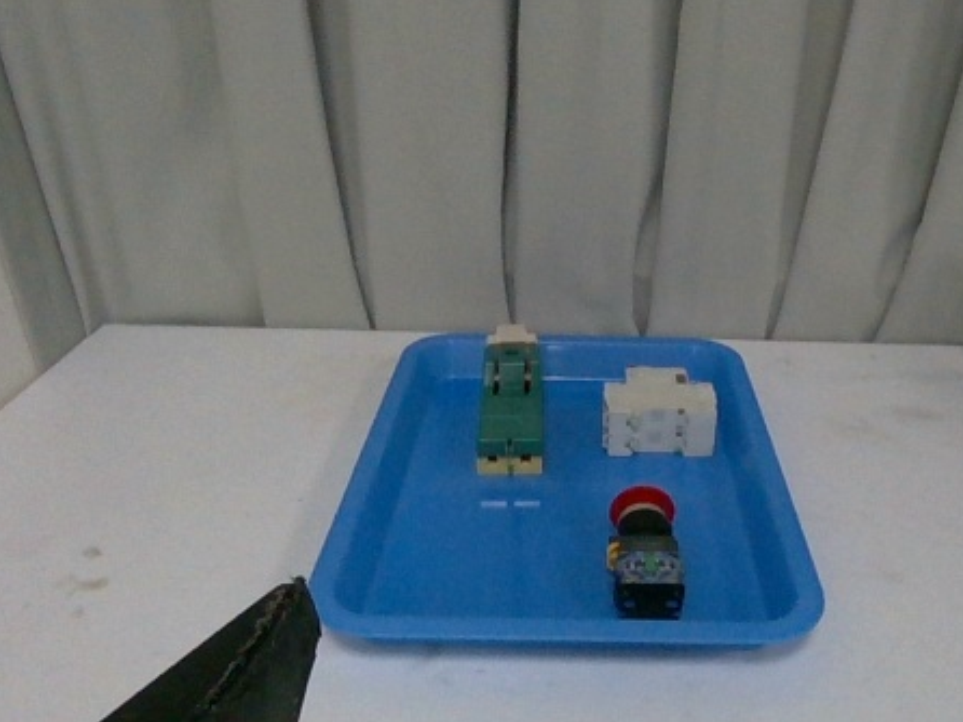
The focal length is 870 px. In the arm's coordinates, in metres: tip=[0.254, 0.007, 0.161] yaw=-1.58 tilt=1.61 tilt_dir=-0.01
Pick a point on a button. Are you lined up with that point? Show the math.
Button: pixel (644, 552)
Going straight down, the gripper lands: below the picture
Offset right in the picture ≈ 0.033 m
Offset up in the picture ≈ 0.291 m
Picture right, in the arm's axes = (cos(yaw), sin(yaw)) = (cos(-1.58), sin(-1.58)) = (-0.009, -1.000)
Picture up, in the arm's axes = (-sin(yaw), cos(yaw)) = (1.000, -0.009)
Move = offset right × picture right + offset up × picture up = 0.033 × (-0.009, -1.000) + 0.291 × (1.000, -0.009) = (0.291, -0.036) m
New position = tip + move = (0.254, 0.007) + (0.291, -0.036) = (0.545, -0.029) m
Length of the move = √(0.291² + (-0.036)²) = 0.293 m
Lined up (within 0.02 m)? 0.293 ≥ 0.02, so no
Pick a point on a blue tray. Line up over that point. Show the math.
Blue tray: pixel (469, 552)
Going straight down, the gripper lands: below the picture
Offset right in the picture ≈ -0.065 m
Offset up in the picture ≈ 0.329 m
Picture right, in the arm's axes = (cos(yaw), sin(yaw)) = (cos(-1.58), sin(-1.58)) = (-0.009, -1.000)
Picture up, in the arm's axes = (-sin(yaw), cos(yaw)) = (1.000, -0.009)
Move = offset right × picture right + offset up × picture up = -0.065 × (-0.009, -1.000) + 0.329 × (1.000, -0.009) = (0.330, 0.062) m
New position = tip + move = (0.254, 0.007) + (0.330, 0.062) = (0.584, 0.069) m
Length of the move = √(0.330² + 0.062²) = 0.336 m
Lined up already (within 0.02 m)? 0.336 ≥ 0.02, so no
